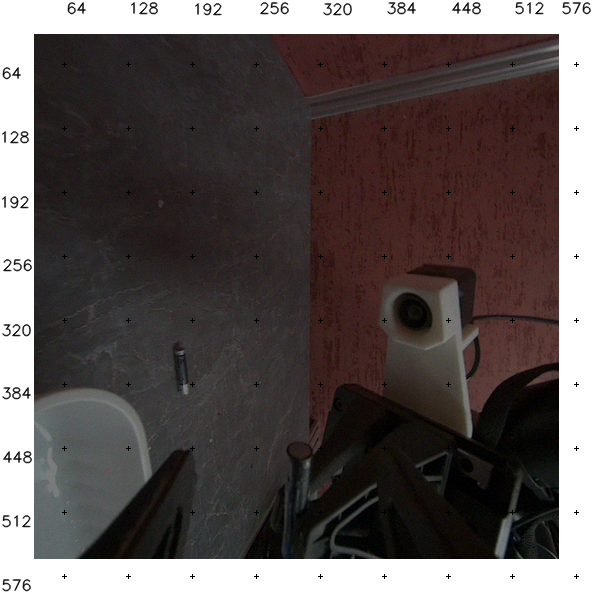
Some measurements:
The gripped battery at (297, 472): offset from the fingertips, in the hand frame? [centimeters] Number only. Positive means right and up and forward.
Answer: [+0.4, -1.0, +0.3]
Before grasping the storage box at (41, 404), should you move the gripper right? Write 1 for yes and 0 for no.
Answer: 0
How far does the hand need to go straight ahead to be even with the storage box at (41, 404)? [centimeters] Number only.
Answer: 2.6
